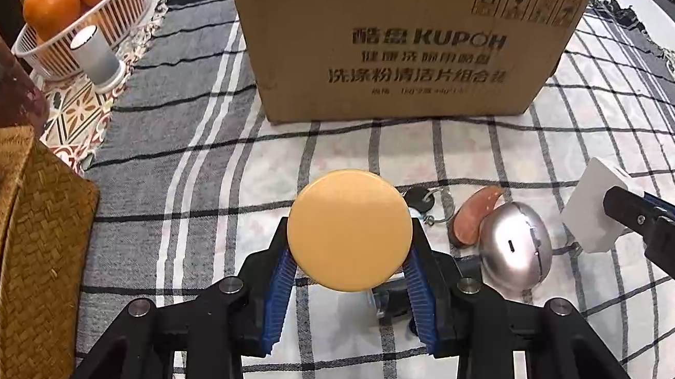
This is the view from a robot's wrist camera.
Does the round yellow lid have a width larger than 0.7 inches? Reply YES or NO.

YES.

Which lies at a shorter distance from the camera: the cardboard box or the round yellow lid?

That would be the round yellow lid.

